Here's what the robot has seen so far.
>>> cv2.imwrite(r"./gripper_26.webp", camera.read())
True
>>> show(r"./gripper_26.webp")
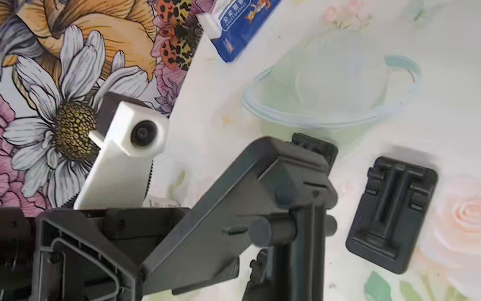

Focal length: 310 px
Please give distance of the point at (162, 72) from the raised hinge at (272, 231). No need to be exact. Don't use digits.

Six hundred six millimetres

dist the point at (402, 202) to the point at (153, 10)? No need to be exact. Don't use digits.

Five hundred forty-seven millimetres

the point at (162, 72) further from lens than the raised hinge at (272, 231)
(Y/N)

Y

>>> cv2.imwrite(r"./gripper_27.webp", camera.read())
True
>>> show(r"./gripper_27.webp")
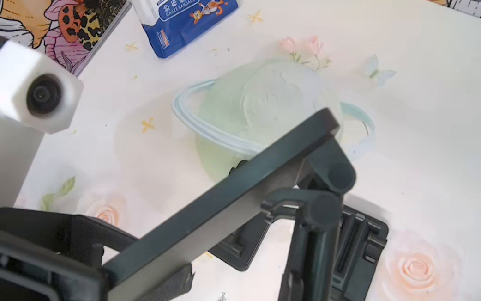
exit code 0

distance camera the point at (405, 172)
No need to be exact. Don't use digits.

Three hundred fifty-two millimetres

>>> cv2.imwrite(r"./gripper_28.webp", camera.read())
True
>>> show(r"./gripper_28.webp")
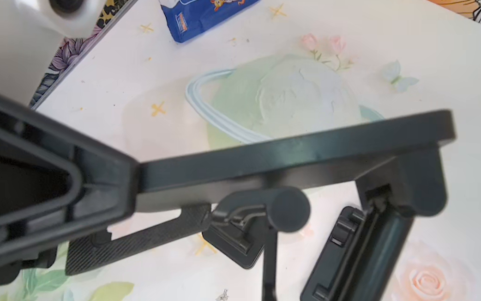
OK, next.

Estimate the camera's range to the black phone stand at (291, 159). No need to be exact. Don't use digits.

Eighty-six millimetres

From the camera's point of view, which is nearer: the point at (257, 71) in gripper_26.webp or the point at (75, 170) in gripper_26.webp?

The point at (257, 71) in gripper_26.webp

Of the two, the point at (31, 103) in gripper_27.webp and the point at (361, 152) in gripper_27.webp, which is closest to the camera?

The point at (31, 103) in gripper_27.webp

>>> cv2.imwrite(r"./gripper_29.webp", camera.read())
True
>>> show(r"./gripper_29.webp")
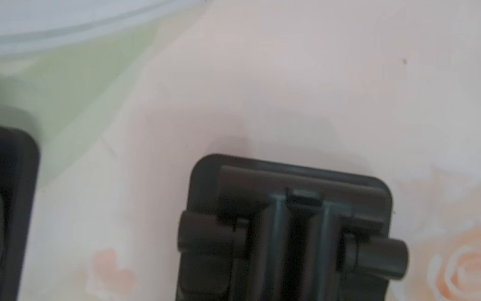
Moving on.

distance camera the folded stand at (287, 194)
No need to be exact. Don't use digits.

Ninety-two millimetres

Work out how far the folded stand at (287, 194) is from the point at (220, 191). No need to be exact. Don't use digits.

Twenty millimetres

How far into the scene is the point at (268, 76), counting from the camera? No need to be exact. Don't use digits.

One hundred fifteen millimetres

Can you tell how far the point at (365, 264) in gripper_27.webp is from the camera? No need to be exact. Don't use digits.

Three hundred eleven millimetres

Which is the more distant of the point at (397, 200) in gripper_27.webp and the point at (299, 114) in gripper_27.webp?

The point at (299, 114) in gripper_27.webp

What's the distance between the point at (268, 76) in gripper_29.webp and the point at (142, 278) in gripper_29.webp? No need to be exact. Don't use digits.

Eighty-two millimetres

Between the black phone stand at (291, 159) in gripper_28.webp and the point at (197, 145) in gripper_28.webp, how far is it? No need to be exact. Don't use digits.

Three hundred twenty-seven millimetres

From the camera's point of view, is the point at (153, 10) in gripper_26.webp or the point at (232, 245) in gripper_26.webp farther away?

The point at (153, 10) in gripper_26.webp

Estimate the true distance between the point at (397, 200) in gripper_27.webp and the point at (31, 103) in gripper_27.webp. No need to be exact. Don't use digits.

Three hundred forty-five millimetres

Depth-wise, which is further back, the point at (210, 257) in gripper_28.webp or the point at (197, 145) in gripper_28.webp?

The point at (197, 145) in gripper_28.webp

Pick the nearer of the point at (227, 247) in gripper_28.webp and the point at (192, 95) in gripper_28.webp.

The point at (227, 247) in gripper_28.webp

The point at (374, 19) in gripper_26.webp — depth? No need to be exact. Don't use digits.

Four hundred twenty millimetres

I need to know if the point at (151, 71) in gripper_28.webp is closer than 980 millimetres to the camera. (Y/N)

Y

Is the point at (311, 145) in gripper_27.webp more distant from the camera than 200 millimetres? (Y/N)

N

